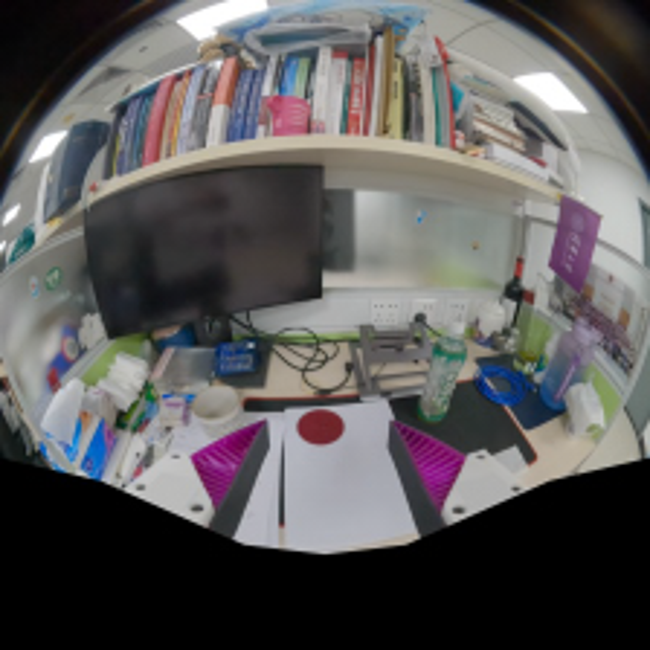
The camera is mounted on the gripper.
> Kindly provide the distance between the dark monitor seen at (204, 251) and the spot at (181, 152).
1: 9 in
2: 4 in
1
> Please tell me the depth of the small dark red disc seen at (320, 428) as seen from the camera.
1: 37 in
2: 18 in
2
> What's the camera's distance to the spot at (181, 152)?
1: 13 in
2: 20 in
1
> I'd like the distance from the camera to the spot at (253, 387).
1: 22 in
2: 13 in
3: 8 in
1
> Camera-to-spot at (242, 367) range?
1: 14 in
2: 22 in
2
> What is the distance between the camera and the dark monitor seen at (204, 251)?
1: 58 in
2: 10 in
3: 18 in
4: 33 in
3
